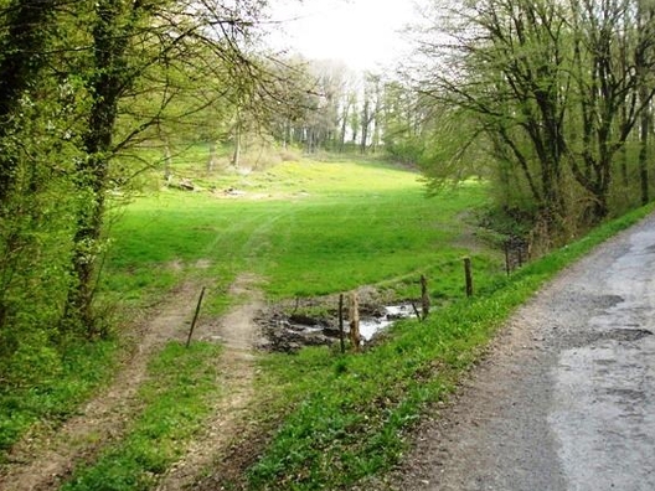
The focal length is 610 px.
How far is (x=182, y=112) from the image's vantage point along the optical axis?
14708mm

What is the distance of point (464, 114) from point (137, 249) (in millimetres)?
16533

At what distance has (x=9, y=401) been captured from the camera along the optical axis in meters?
9.87

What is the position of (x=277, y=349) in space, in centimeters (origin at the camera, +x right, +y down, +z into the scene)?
(-135, 279, 1638)

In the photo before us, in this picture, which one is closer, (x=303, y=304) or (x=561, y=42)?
(x=303, y=304)

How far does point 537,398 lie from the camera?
27.5ft

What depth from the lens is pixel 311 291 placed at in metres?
23.0

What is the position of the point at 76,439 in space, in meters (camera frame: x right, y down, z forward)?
(-3.96, 3.06, 9.62)

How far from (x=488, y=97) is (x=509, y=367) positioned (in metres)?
20.1

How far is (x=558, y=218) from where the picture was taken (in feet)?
86.4

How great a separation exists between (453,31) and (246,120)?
16276 mm

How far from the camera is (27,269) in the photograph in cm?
937

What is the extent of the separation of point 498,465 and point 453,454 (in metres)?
0.50

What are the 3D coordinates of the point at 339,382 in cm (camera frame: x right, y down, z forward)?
(20, 236, 1049)

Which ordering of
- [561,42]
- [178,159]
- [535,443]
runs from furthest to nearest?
1. [561,42]
2. [178,159]
3. [535,443]

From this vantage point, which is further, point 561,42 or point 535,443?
point 561,42

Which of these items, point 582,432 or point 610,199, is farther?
point 610,199

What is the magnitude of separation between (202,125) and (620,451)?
11.7 metres

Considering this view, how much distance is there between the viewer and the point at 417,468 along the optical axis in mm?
6533

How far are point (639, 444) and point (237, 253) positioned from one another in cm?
2413

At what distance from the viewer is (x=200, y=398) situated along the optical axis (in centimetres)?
1195

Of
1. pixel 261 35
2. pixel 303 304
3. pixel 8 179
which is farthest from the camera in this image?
pixel 303 304

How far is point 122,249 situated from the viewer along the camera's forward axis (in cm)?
2809
